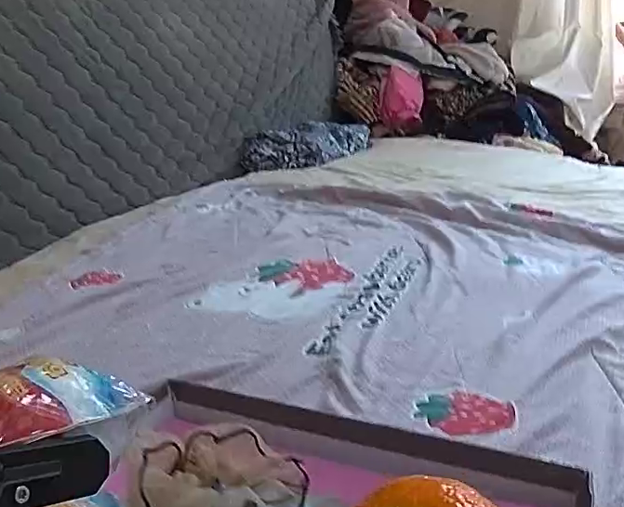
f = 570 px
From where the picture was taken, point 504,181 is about 1.18 metres away.
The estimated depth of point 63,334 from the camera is 0.56 metres.
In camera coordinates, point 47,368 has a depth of 0.17 metres.
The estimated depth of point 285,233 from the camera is 0.78 metres.
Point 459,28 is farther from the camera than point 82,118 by 1.48 metres.
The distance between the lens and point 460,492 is 0.11 metres.
